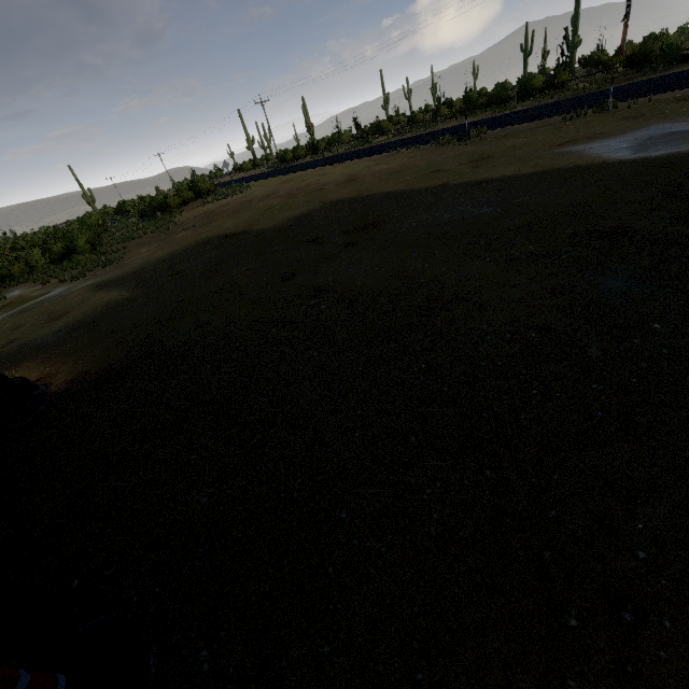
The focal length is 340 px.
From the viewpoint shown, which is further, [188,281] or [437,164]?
[437,164]

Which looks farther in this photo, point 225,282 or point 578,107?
point 578,107

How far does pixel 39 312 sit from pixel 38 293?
5.90 m

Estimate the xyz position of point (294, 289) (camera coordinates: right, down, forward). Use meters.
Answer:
(-1.05, -1.16, 7.19)

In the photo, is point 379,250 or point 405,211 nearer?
point 379,250

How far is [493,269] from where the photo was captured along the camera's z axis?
540cm

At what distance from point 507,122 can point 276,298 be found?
20.2 meters

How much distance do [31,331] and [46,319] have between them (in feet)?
2.53

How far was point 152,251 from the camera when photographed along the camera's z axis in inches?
681

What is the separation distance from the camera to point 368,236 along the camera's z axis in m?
9.02

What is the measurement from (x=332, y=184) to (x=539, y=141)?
32.9ft

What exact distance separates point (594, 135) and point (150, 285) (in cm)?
1546

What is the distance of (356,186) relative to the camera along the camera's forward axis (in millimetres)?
16078

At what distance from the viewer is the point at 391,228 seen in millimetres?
8961

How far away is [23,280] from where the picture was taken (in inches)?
821

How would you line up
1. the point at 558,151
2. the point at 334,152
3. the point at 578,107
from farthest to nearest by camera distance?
the point at 334,152 > the point at 578,107 > the point at 558,151

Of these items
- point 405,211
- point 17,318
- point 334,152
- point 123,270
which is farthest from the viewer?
point 334,152

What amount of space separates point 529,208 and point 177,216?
28.2 metres

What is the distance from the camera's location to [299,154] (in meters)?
45.4

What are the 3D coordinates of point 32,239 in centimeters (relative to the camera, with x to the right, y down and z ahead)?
(-4145, -1396, 4581)

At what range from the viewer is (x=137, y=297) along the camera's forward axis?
10031 millimetres

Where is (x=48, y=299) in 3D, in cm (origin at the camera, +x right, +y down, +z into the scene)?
(-1177, -178, 1373)

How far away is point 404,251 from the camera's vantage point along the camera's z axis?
23.6 ft
